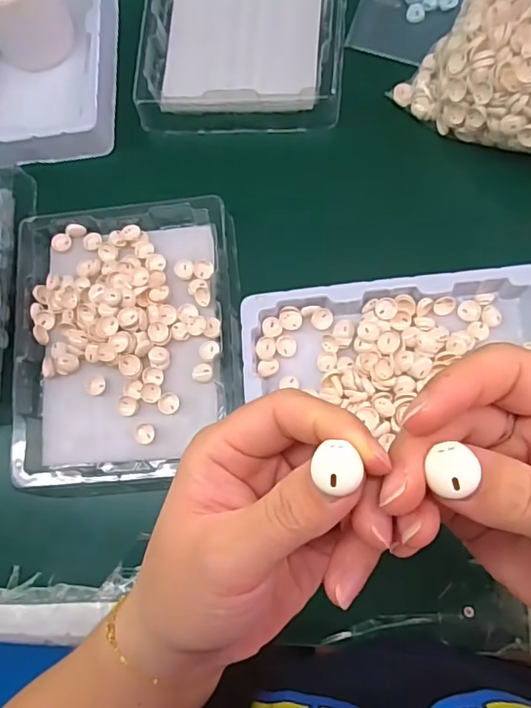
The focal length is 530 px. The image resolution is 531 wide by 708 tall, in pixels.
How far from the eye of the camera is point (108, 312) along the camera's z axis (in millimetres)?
401

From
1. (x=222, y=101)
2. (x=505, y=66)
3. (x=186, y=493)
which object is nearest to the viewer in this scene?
(x=186, y=493)

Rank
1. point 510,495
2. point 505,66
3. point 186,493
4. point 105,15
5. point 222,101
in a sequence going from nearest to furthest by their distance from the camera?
point 510,495
point 186,493
point 505,66
point 222,101
point 105,15

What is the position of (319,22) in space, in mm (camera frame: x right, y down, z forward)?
(47, -285, 476)

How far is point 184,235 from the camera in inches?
17.00

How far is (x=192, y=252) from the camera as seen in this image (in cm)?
42.7

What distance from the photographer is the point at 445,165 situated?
46.2 centimetres

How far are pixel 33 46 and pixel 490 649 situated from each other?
60.3cm

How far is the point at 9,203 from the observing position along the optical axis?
17.94 inches

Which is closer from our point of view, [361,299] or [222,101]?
[361,299]

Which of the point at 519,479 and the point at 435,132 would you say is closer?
the point at 519,479

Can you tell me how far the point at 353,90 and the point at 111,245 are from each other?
24.4 cm

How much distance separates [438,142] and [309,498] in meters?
0.395

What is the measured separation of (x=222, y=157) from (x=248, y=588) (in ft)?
1.325

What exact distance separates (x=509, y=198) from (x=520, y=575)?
14.03 inches

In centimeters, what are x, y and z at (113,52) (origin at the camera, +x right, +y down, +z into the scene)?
(-14.0, -27.5, 50.2)

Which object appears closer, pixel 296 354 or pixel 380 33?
pixel 296 354

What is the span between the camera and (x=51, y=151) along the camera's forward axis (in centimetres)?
47.2

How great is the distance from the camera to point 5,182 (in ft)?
1.494

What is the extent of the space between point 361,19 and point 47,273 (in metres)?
0.350

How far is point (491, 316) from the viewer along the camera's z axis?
38.0cm

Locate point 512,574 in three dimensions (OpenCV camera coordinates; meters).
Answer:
(0.091, 0.082, 0.189)

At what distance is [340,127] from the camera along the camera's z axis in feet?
1.529
